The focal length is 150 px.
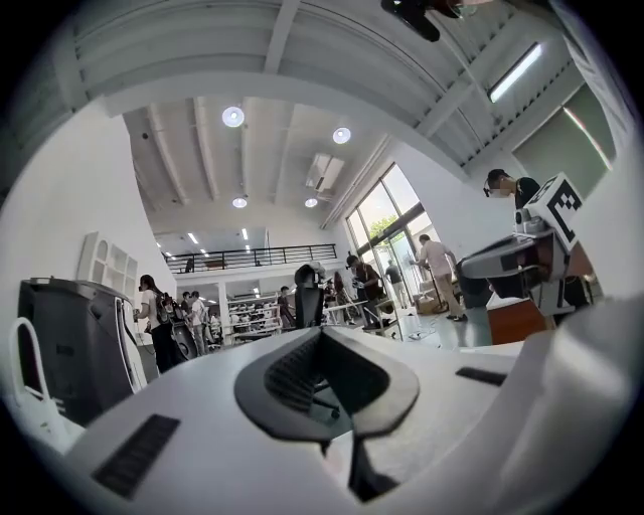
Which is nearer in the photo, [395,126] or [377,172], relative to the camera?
[395,126]

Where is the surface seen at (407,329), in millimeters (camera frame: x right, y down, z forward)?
(1618, 1423, 2491)

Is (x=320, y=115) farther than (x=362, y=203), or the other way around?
(x=362, y=203)

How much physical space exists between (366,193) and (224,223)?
6283 mm

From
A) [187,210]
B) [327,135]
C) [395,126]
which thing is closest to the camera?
[395,126]

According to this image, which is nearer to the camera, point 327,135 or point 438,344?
point 438,344

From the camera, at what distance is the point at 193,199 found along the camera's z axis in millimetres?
5321

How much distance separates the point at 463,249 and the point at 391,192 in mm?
3072

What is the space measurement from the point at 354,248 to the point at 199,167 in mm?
7099

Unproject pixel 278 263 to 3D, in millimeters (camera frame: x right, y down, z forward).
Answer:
(-1892, 354, 6398)

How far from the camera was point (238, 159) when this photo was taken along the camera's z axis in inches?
182.53

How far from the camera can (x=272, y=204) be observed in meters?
7.004

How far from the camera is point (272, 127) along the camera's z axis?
3.845m

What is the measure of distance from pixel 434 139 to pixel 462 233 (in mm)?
2264

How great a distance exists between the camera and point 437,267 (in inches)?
113.29

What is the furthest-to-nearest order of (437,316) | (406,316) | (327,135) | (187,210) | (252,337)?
1. (187,210)
2. (327,135)
3. (406,316)
4. (437,316)
5. (252,337)

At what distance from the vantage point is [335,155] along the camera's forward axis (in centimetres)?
528.1

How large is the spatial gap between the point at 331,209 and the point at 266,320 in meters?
5.657

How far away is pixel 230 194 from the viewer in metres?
5.979

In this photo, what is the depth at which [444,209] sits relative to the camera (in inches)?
120.73

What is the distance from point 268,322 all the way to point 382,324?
5.115m

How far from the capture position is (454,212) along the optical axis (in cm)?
285.1

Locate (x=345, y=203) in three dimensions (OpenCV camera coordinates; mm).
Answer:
(1072, -2324, 6606)
